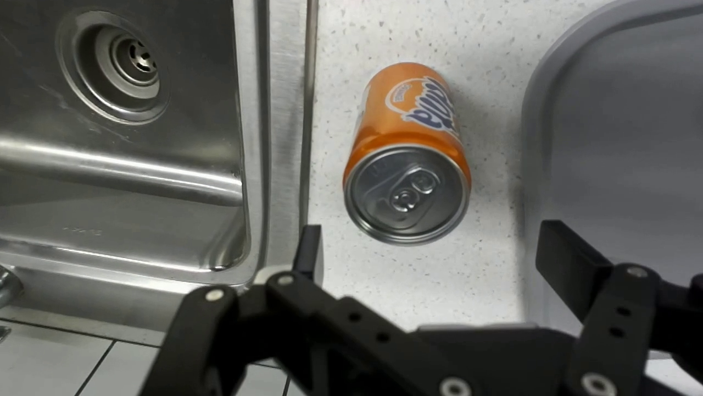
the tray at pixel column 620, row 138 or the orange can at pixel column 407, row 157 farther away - the tray
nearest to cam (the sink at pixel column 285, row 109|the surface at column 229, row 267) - the sink at pixel column 285, row 109
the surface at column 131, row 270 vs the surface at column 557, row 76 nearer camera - the surface at column 557, row 76
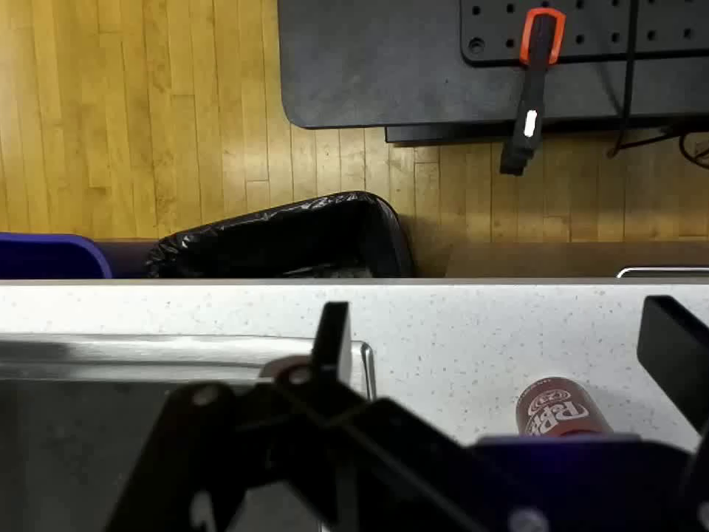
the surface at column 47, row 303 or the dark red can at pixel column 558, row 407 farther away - the surface at column 47, row 303
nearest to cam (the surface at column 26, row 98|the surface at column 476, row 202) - the surface at column 476, row 202
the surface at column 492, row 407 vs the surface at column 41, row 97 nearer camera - the surface at column 492, row 407
